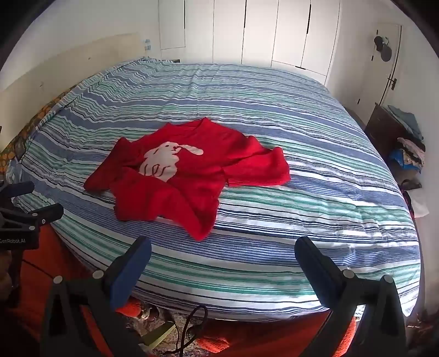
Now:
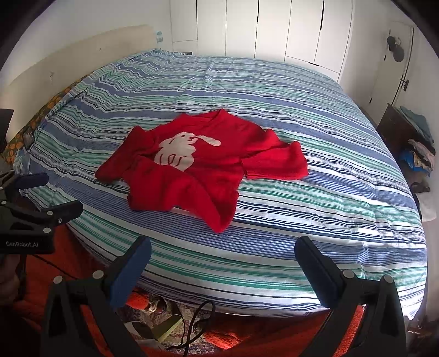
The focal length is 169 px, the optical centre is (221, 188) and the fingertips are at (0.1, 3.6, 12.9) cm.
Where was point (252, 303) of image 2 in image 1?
[235, 308]
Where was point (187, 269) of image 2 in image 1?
[171, 276]
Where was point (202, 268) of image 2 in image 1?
[184, 275]
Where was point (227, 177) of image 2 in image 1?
[208, 186]
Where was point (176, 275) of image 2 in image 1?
[161, 282]
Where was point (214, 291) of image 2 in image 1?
[197, 297]
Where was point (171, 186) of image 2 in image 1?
[154, 196]
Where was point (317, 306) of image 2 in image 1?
[302, 310]
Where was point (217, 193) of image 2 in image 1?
[198, 202]
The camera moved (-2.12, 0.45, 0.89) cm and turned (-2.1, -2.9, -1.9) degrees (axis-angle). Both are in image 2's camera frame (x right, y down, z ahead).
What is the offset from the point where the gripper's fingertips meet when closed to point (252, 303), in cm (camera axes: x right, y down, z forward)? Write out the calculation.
Match in image 1: (235, 308)
Lens distortion: too large to triangulate
Estimated depth: about 21.6 cm
Right of the camera: about 4.9 cm
Down from the camera: about 17.9 cm
Offset = (right, down, depth) - fingertips = (4.9, 17.9, 21.6) - (0.1, 3.6, 12.9) = (4.8, 14.3, 8.7) cm
Between the fingers? no
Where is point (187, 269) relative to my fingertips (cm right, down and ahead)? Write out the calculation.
Match in image 1: (171, 276)
Lens distortion: too large to triangulate
Estimated depth: about 25.2 cm
Right of the camera: about -5.5 cm
Down from the camera: about 13.2 cm
Offset = (right, down, depth) - fingertips = (-5.5, 13.2, 25.2) - (0.1, 3.6, 12.9) = (-5.6, 9.6, 12.3) cm
Between the fingers? no
